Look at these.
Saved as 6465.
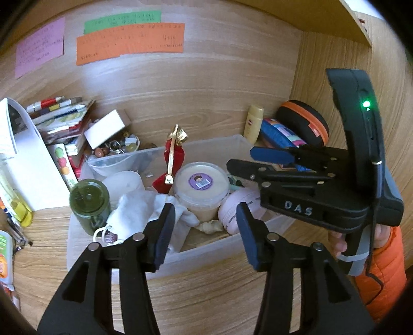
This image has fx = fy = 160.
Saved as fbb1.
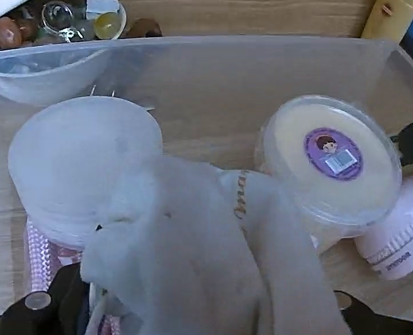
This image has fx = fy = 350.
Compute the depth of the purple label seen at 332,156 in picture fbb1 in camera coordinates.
~5.7 inches

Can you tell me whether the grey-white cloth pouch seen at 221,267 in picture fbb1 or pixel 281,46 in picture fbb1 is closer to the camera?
The grey-white cloth pouch seen at 221,267 in picture fbb1

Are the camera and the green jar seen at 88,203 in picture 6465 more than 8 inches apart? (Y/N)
N

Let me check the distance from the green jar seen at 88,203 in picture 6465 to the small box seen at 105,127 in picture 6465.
~6.1 inches

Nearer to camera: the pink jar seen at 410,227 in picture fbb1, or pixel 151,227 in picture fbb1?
Pixel 151,227 in picture fbb1

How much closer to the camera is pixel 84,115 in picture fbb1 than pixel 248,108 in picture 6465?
9.3 inches

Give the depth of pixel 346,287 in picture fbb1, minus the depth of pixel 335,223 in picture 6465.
4.3 inches

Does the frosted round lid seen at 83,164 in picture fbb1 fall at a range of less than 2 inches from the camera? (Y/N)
N

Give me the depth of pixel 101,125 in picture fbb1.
~5.5 inches

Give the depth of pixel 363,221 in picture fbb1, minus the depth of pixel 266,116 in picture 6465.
-11.2 inches

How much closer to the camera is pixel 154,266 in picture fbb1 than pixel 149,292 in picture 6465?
2.3 inches

